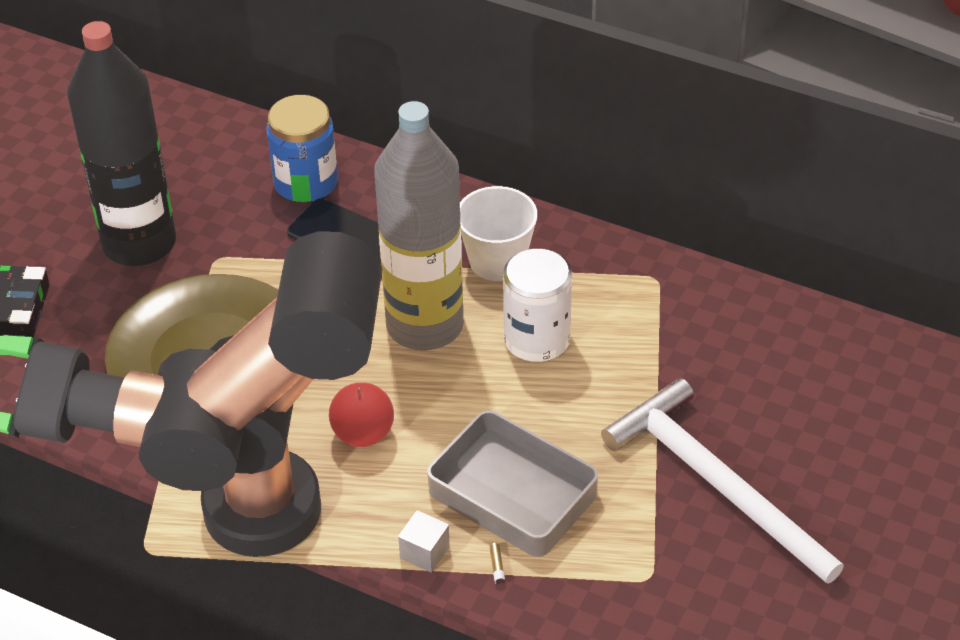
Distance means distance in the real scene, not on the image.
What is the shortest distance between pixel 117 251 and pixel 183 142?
21.8 cm

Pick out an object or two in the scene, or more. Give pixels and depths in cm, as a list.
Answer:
- hammer (717, 473): 198.4 cm
- jar (302, 148): 223.7 cm

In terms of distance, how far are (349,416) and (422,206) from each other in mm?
231

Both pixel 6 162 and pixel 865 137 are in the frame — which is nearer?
pixel 865 137

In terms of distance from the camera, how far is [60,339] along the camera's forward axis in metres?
2.16

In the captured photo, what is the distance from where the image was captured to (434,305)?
208.9 cm

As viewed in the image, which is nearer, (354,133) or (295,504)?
(295,504)

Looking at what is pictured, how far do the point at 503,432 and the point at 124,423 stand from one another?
43.1 centimetres

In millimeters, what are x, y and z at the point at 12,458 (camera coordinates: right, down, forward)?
(-777, 230, 3201)

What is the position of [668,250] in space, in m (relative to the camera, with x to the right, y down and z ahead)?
(0.219, -0.081, 2.241)

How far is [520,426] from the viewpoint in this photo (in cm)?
202.0

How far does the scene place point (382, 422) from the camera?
201.1cm

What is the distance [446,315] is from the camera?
2110mm

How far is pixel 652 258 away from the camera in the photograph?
2233mm

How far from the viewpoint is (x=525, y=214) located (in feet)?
7.24

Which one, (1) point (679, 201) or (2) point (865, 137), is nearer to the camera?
(2) point (865, 137)

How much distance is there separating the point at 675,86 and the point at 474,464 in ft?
1.82

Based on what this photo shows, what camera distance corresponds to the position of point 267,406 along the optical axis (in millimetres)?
1798
